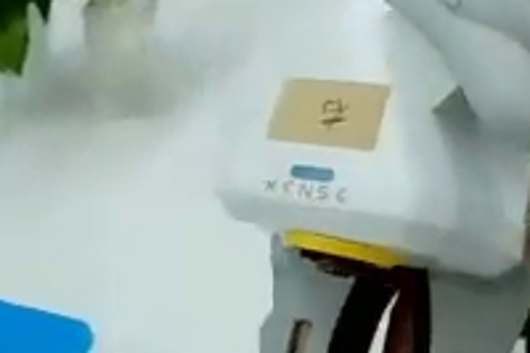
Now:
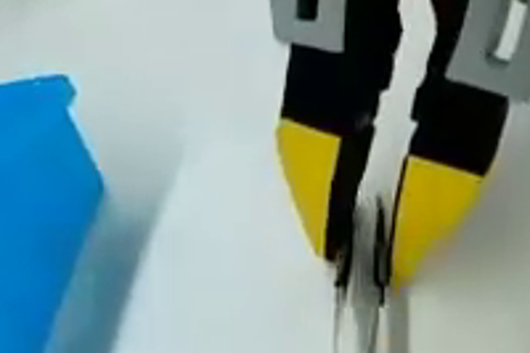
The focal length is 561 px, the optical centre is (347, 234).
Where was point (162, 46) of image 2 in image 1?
[155, 278]
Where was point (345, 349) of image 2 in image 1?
out of view
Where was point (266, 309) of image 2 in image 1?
out of view
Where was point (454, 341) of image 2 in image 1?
out of view
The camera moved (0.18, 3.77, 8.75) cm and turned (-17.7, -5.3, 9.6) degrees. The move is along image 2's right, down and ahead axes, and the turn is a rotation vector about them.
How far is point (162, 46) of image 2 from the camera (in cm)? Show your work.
Same point in image 1: (155, 278)
Lens distortion: too large to triangulate
Depth: about 28.2 cm
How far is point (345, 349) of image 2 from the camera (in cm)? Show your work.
Same point in image 1: out of view, so can't triangulate
Depth: about 16.6 cm
